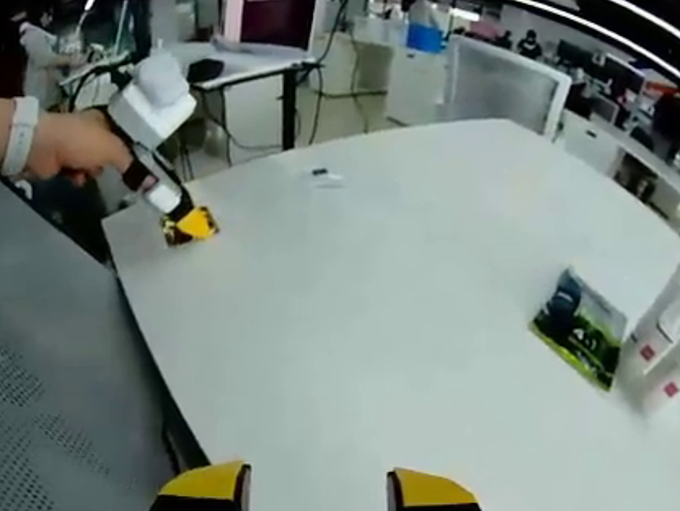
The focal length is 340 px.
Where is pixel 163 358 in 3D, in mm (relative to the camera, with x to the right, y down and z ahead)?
(-143, 80, 246)

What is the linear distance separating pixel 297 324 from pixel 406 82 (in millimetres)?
2872

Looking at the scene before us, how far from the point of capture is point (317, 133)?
2.603 m

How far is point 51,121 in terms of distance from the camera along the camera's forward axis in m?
0.195

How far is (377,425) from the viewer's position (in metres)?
0.222

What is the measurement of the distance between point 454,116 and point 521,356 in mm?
1173

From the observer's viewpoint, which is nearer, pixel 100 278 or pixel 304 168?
pixel 100 278

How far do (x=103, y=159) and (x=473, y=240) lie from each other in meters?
0.408

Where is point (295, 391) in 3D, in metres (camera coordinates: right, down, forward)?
(-0.032, 0.099, 0.237)

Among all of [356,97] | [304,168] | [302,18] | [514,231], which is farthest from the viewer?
[356,97]

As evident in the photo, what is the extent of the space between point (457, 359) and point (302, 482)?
0.162 meters

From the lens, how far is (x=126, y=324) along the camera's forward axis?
279 millimetres

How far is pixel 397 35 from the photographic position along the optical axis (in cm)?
261.2

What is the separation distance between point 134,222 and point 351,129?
254.7 centimetres

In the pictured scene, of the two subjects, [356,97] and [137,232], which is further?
[356,97]

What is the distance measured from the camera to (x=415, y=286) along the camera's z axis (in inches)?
13.20

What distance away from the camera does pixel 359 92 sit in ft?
11.753

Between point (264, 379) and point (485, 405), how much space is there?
17.6 cm

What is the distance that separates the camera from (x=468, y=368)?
26.6 cm

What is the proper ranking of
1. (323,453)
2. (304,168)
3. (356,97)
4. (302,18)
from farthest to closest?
(356,97), (302,18), (304,168), (323,453)

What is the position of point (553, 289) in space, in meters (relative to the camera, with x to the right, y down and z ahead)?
(0.258, 0.031, 0.359)

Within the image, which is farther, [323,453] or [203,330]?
[203,330]

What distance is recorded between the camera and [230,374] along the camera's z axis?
9.52 inches
